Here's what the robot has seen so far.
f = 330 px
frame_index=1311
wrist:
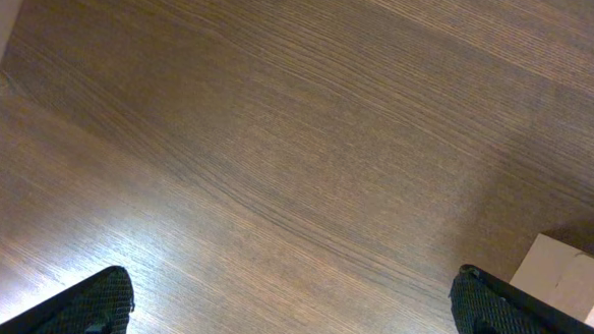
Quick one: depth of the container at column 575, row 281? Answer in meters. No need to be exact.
Around 0.26 meters
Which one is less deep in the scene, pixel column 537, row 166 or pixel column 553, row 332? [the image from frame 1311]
Pixel column 553, row 332
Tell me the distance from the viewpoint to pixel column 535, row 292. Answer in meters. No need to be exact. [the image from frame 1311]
Around 0.30 meters
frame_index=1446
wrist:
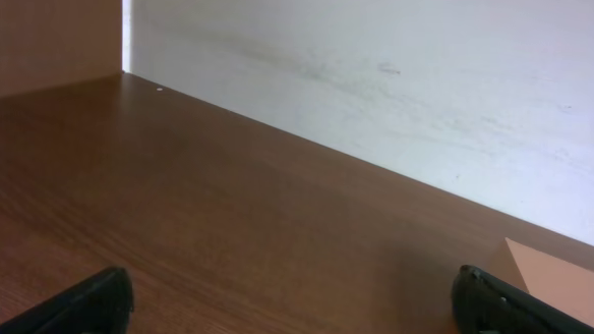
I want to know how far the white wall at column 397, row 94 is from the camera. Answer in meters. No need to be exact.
Around 0.57 meters
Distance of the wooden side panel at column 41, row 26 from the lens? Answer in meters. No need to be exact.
Around 0.51 meters
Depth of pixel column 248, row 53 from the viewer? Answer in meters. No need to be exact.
Around 0.62 meters
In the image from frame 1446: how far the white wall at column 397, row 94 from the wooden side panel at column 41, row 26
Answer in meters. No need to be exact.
Around 0.58 meters
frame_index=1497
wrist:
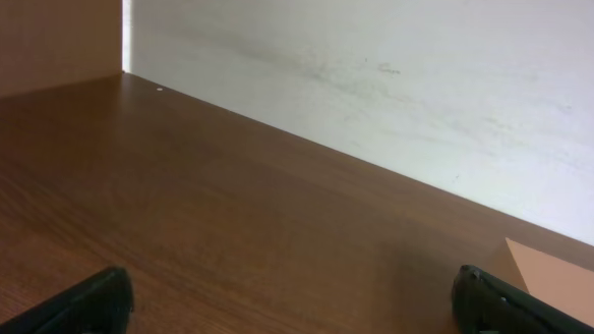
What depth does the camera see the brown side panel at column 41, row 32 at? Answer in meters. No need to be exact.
Around 0.51 meters
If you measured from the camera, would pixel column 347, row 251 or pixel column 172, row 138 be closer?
Pixel column 347, row 251
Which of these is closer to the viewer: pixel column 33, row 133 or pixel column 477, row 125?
Pixel column 33, row 133
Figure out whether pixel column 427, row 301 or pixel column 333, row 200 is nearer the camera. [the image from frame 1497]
Pixel column 427, row 301
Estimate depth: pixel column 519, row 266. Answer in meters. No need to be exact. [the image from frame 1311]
Around 0.34 meters
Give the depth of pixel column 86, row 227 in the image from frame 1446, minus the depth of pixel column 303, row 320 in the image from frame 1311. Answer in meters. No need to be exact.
-0.06 meters
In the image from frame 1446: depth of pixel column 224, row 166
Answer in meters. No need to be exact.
Around 0.48 meters
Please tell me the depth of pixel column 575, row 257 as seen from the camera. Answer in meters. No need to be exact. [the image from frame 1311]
Around 0.27 meters
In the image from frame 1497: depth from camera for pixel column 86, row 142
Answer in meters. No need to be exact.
Around 0.45 meters
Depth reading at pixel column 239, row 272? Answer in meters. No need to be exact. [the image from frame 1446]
Around 0.32 meters
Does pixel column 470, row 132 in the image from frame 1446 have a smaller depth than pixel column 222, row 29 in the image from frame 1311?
No
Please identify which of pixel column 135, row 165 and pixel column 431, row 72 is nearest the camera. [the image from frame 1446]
Pixel column 135, row 165
